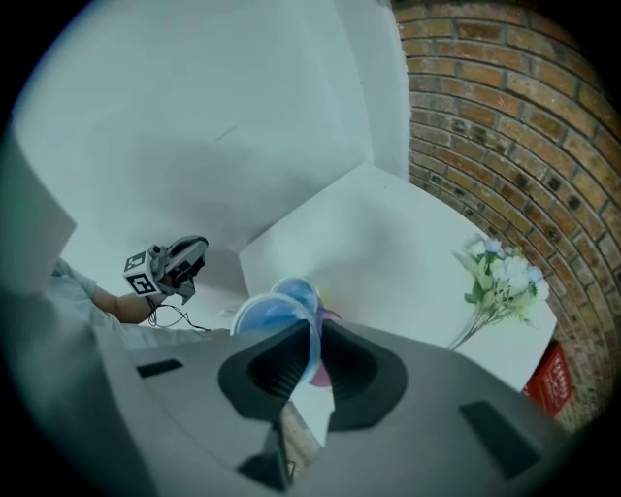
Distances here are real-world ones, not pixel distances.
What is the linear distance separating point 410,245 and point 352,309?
0.662ft

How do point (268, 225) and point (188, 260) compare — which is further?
point (268, 225)

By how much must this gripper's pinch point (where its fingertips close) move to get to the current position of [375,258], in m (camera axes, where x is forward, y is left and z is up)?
(0.222, -0.143, 0.027)

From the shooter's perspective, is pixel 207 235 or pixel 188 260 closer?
pixel 188 260

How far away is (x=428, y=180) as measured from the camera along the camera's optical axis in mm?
506

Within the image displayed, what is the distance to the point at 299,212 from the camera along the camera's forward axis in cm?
49.6

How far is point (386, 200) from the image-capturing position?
1.300ft

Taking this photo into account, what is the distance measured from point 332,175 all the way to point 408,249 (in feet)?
1.517

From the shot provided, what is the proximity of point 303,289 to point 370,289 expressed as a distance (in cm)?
17.2

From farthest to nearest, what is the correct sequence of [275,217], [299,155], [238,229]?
1. [275,217]
2. [238,229]
3. [299,155]

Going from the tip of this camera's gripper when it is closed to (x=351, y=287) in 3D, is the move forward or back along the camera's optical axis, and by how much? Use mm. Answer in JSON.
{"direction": "forward", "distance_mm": 210}

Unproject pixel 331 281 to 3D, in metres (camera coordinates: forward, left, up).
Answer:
(0.339, -0.032, -0.082)

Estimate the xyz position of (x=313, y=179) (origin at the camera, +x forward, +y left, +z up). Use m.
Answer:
(0.577, 0.017, 0.285)

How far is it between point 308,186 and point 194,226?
0.473 m

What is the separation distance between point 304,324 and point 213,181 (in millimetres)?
514

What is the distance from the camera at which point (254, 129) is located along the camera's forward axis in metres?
0.355

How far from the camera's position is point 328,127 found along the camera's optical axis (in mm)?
456

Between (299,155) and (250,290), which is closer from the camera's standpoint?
(250,290)

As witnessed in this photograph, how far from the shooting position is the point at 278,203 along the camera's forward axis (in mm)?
572

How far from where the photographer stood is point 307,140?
0.456 meters

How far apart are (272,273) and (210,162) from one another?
0.393 m

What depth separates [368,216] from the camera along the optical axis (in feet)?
1.283

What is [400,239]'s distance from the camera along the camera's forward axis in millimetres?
329

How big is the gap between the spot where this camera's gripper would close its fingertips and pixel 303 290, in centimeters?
9.3

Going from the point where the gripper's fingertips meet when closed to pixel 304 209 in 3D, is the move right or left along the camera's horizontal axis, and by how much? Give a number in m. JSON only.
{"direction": "left", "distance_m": 0.040}

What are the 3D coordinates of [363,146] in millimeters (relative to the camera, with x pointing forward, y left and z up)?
(458, -165, 369)

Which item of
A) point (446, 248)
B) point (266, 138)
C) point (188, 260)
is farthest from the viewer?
point (266, 138)
